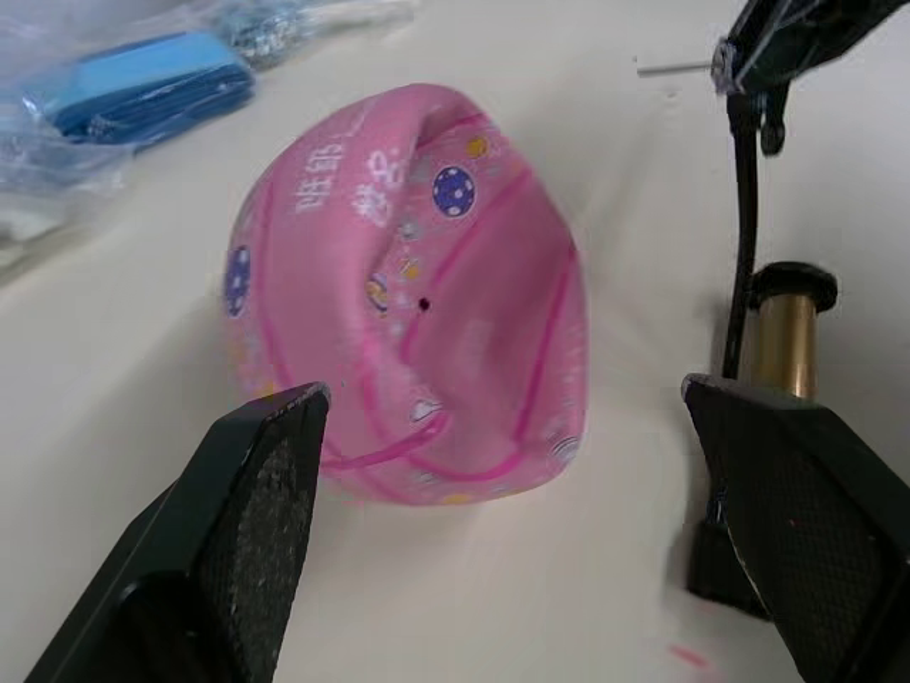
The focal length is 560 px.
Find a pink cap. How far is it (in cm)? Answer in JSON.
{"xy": [472, 340], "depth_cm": 24.2}
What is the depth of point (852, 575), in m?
0.06
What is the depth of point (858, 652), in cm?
6.1
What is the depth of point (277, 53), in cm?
52.5
